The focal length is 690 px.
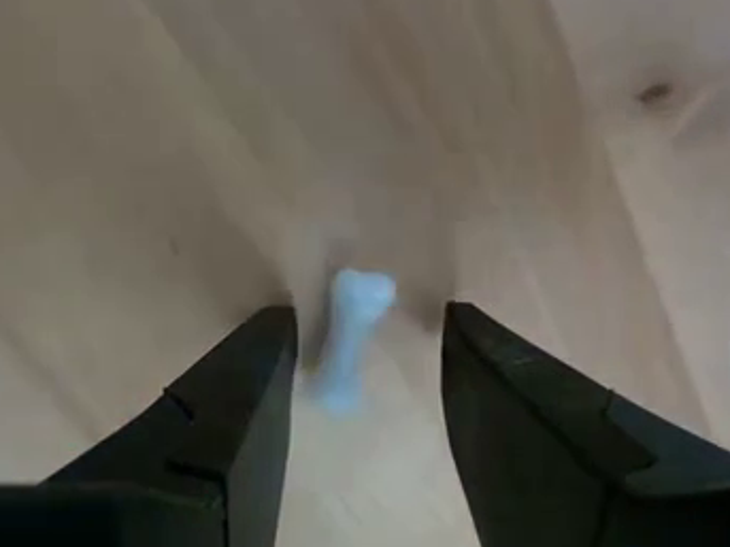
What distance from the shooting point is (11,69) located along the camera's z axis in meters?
0.08

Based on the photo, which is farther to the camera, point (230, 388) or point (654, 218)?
point (654, 218)

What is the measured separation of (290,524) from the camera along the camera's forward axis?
0.441 feet

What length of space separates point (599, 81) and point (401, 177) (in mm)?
30

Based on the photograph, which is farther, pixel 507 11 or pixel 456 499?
pixel 456 499

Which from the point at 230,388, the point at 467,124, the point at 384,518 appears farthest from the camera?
the point at 384,518

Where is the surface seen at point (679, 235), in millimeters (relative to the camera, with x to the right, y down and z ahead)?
(50, -6, 113)

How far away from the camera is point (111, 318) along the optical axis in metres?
0.10

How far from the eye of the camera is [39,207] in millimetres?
94

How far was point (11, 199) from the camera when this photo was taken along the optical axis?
0.09 metres

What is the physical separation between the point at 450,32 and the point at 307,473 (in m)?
0.08

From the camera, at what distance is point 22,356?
10.6cm

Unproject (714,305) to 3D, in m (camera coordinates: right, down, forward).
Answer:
(0.059, 0.005, 0.122)

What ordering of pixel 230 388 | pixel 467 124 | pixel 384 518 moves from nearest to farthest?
pixel 230 388, pixel 467 124, pixel 384 518

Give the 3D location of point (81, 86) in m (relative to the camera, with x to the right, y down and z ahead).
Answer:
(-0.037, -0.024, 0.086)

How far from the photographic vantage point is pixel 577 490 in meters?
0.07

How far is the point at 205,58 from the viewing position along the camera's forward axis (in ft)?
0.29

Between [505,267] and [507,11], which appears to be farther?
[505,267]

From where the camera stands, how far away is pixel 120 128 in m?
0.09

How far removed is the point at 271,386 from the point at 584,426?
0.03 meters

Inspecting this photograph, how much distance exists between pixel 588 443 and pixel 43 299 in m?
0.08

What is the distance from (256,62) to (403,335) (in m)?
0.05
